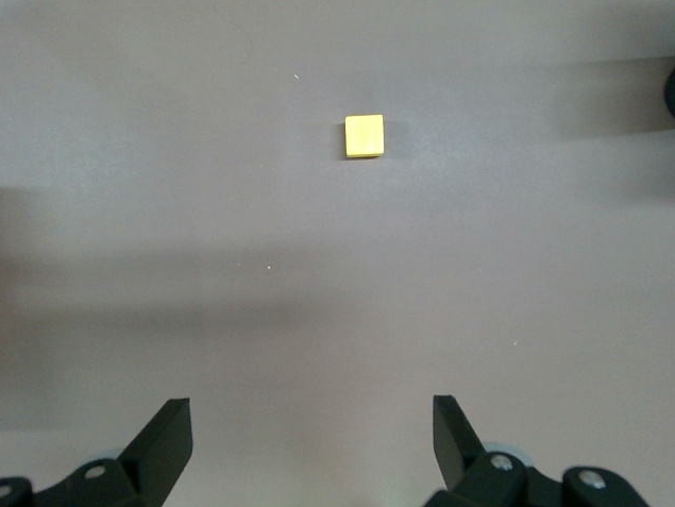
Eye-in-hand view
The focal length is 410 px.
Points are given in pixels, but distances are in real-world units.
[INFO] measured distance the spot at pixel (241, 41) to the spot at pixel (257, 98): 7.9 cm.
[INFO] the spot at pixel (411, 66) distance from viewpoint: 57.4 cm.
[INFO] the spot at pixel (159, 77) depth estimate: 58.4 cm.
